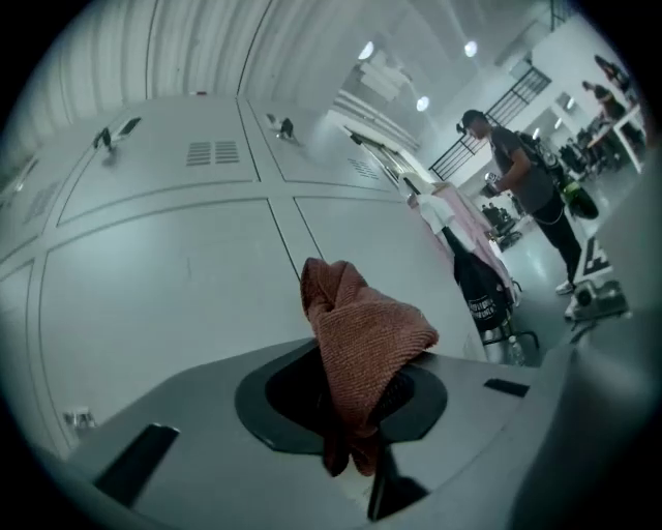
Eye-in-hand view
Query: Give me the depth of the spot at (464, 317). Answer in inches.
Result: about 10.4 in
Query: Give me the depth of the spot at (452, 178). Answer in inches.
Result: about 134.6 in
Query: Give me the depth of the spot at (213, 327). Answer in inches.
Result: about 3.5 in
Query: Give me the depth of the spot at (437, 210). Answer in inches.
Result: about 30.7 in
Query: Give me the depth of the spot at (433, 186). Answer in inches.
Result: about 36.1 in
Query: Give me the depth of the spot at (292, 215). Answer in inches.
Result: about 6.5 in
